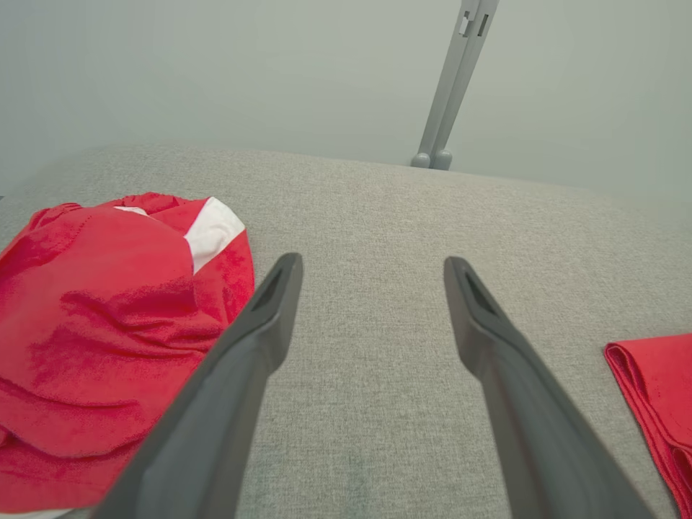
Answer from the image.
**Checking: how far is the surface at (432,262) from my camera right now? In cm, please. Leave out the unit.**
29.8

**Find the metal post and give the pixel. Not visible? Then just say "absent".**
(452,80)

